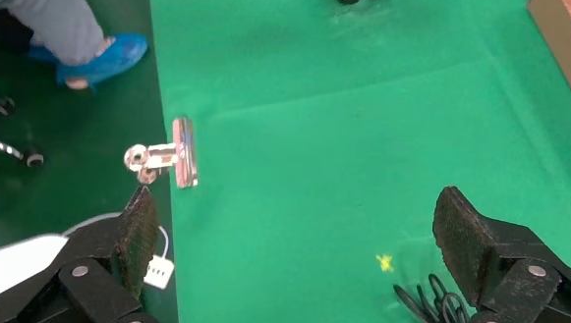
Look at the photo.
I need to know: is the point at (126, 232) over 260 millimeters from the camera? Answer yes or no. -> no
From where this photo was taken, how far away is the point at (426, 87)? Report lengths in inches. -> 16.9 inches
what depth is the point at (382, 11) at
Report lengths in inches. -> 18.7 inches
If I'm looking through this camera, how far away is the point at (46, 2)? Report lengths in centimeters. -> 100.5 centimeters
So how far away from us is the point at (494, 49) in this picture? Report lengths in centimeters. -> 44.6 centimeters
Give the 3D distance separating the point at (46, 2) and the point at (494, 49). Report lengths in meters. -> 1.001 meters
